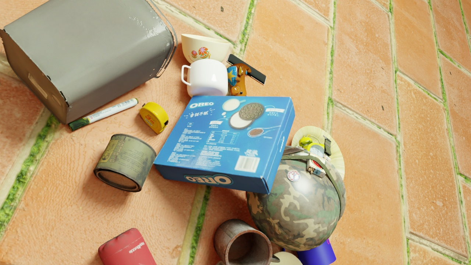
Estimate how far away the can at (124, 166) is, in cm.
61.7
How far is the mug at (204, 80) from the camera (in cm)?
77.3
